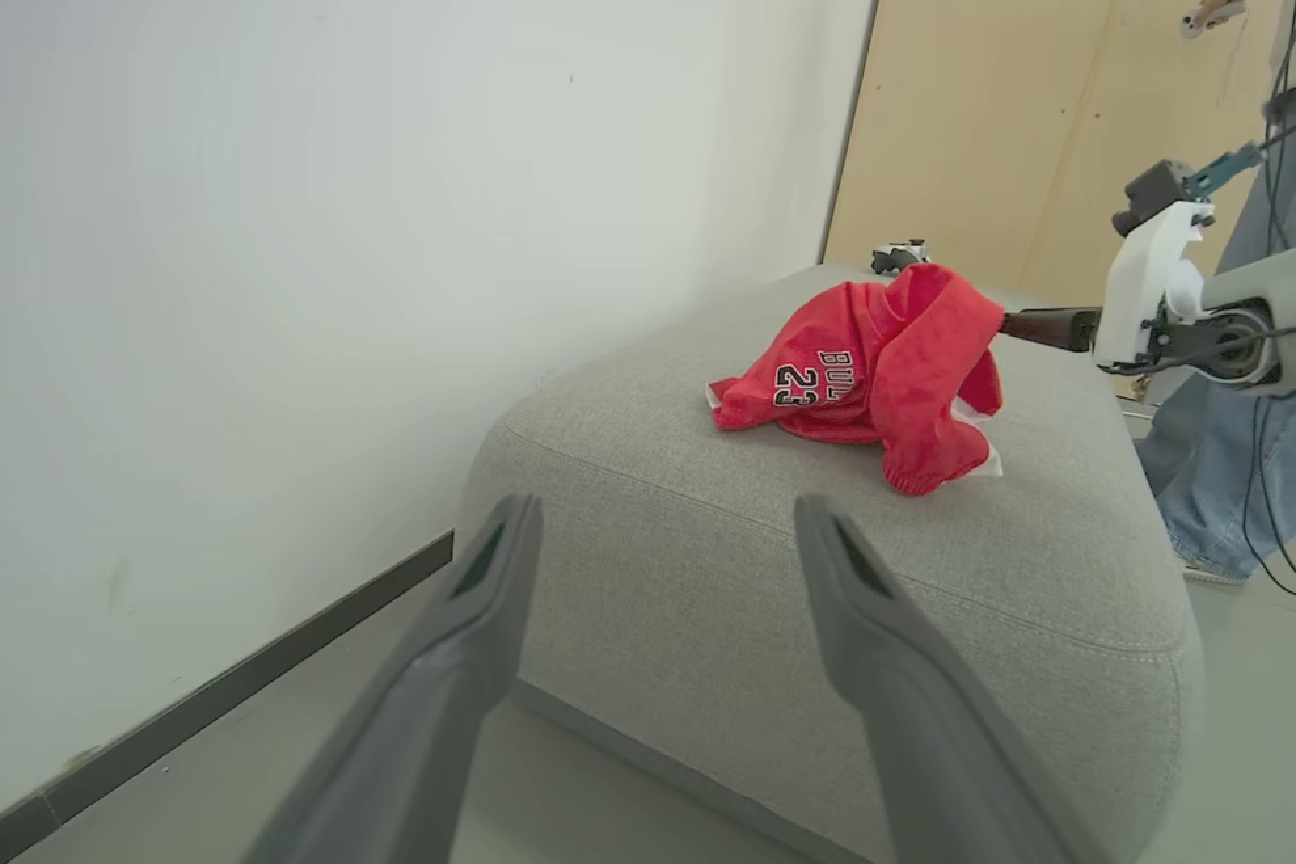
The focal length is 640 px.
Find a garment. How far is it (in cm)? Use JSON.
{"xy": [877, 373], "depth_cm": 42.3}
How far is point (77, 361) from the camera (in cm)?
44.7
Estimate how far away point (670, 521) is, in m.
0.464
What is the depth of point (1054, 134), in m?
1.668
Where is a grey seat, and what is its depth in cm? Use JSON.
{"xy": [762, 543], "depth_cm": 44.0}
